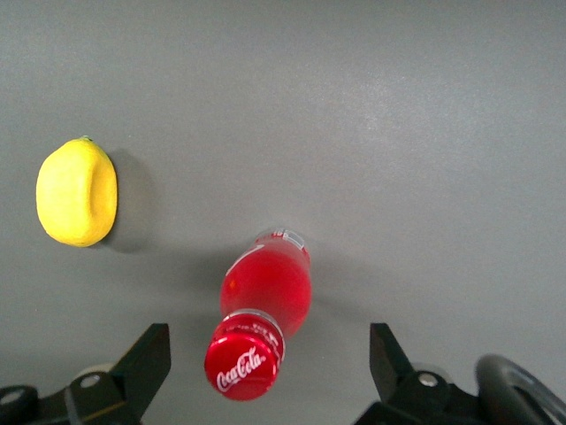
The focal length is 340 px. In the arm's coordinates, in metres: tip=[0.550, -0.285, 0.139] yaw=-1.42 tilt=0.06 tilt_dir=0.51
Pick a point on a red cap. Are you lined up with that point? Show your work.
Red cap: at (246, 349)
Spot straight below the gripper: (265, 330)
Error right in the image ~ -0.001 m
Error up in the image ~ 0.011 m (measured in the arm's xy plane; from this camera angle, the point appears below the landing spot)
Image right, in the arm's axes = (cos(yaw), sin(yaw)) = (cos(-1.42), sin(-1.42)) = (0.150, -0.989)
Image up, in the arm's axes = (-sin(yaw), cos(yaw)) = (0.989, 0.150)
Move = error right * image right + error up * image up = -0.001 * (0.150, -0.989) + 0.011 * (0.989, 0.150) = (0.011, 0.003) m
Target = tip + move = (0.550, -0.285) + (0.011, 0.003) = (0.561, -0.282) m
Length of the move = sqrt(0.011**2 + 0.003**2) = 0.011 m
Lined up (within 0.02 m)? 0.011 < 0.02, so yes
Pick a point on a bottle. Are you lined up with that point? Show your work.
Bottle: at (266, 287)
Spot straight below the gripper: (265, 330)
Error right in the image ~ 0.001 m
Error up in the image ~ 0.019 m
Image right, in the arm's axes = (cos(yaw), sin(yaw)) = (cos(-1.42), sin(-1.42)) = (0.150, -0.989)
Image up, in the arm's axes = (-sin(yaw), cos(yaw)) = (0.989, 0.150)
Move = error right * image right + error up * image up = 0.001 * (0.150, -0.989) + 0.019 * (0.989, 0.150) = (0.019, 0.002) m
Target = tip + move = (0.550, -0.285) + (0.019, 0.002) = (0.569, -0.283) m
Length of the move = sqrt(0.019**2 + 0.002**2) = 0.019 m
Lined up (within 0.02 m)? 0.019 < 0.02, so yes
